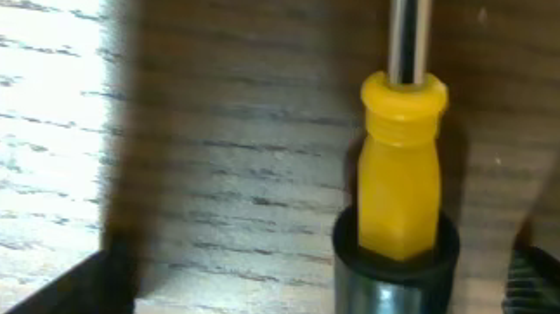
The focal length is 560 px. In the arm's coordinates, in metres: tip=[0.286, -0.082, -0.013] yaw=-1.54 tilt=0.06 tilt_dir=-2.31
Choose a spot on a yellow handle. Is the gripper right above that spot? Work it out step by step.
Yellow handle: pixel (399, 162)
Going straight down, the gripper lands at: (313, 280)
Offset right in the image: about 0.011 m
Offset up in the image: about 0.034 m
Image right, in the arm's axes = (cos(yaw), sin(yaw)) = (cos(-1.54), sin(-1.54)) = (0.031, -1.000)
Image up, in the arm's axes = (-sin(yaw), cos(yaw)) = (1.000, 0.031)
Move = offset right * image right + offset up * image up = 0.011 * (0.031, -1.000) + 0.034 * (1.000, 0.031) = (0.034, -0.010) m
New position = tip + move = (0.286, -0.082) + (0.034, -0.010) = (0.320, -0.092) m
Length of the move = sqrt(0.034^2 + (-0.010)^2) = 0.035 m
Lined up (within 0.02 m)? 0.035 >= 0.02, so no
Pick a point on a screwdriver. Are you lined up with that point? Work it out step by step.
Screwdriver: pixel (403, 91)
Going straight down, the gripper lands at: (313, 280)
Offset right in the image: about 0.011 m
Offset up in the image: about 0.042 m
Image right, in the arm's axes = (cos(yaw), sin(yaw)) = (cos(-1.54), sin(-1.54)) = (0.031, -1.000)
Image up, in the arm's axes = (-sin(yaw), cos(yaw)) = (1.000, 0.031)
Move = offset right * image right + offset up * image up = 0.011 * (0.031, -1.000) + 0.042 * (1.000, 0.031) = (0.042, -0.010) m
New position = tip + move = (0.286, -0.082) + (0.042, -0.010) = (0.328, -0.092) m
Length of the move = sqrt(0.042^2 + (-0.010)^2) = 0.043 m
Lined up (within 0.02 m)? 0.043 >= 0.02, so no
